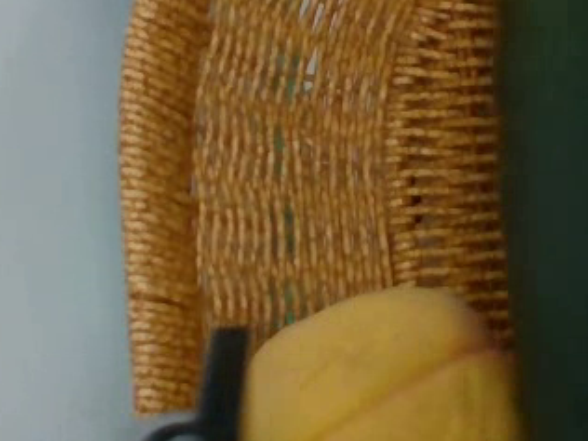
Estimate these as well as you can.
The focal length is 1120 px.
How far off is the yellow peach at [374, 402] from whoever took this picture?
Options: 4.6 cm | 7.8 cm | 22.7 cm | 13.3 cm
22.7 cm
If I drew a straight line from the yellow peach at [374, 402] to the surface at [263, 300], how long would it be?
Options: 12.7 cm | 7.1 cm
7.1 cm
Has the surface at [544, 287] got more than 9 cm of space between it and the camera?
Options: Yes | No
Yes
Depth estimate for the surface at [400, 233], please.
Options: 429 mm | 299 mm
299 mm
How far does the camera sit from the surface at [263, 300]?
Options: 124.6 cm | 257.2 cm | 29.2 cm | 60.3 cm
29.2 cm
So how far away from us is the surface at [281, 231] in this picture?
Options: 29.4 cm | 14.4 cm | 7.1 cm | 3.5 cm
29.4 cm
